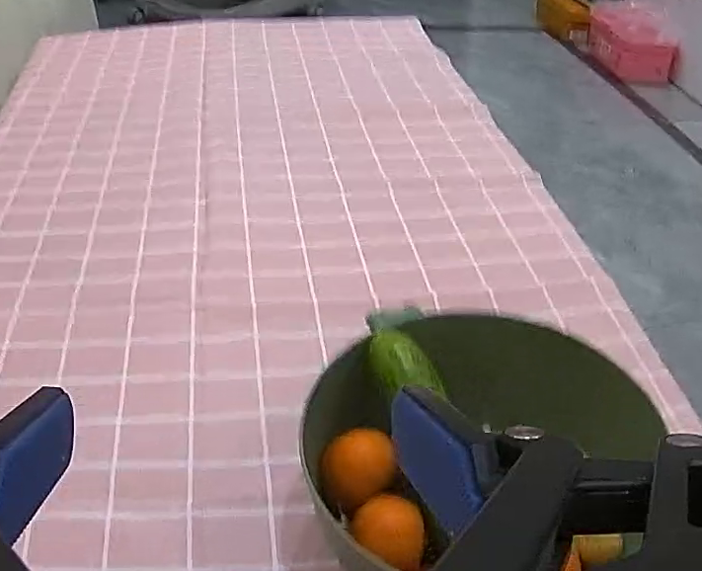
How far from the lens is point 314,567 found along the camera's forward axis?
0.38m

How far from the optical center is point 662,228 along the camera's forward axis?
4.674 feet

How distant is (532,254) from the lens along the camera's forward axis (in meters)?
0.62

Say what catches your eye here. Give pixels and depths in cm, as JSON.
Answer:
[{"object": "green bowl", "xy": [604, 386], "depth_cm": 40.3}, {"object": "pink checked tablecloth", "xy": [229, 199], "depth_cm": 67.0}]

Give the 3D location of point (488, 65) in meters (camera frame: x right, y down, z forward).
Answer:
(0.421, -0.641, 2.103)

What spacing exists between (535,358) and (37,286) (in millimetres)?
380

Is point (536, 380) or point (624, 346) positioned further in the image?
point (624, 346)

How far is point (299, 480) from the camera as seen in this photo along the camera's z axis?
42.4cm

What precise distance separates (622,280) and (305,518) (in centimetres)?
103.0

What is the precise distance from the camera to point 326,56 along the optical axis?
97.9cm

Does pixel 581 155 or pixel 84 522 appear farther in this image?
pixel 581 155

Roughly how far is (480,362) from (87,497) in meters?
0.24

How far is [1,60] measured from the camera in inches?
38.78

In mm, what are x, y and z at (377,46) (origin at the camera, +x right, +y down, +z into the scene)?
(44, -340, 1023)

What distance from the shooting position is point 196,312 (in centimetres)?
54.0

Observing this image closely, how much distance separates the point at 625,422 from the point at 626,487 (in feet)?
1.05

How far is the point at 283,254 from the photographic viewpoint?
604 millimetres
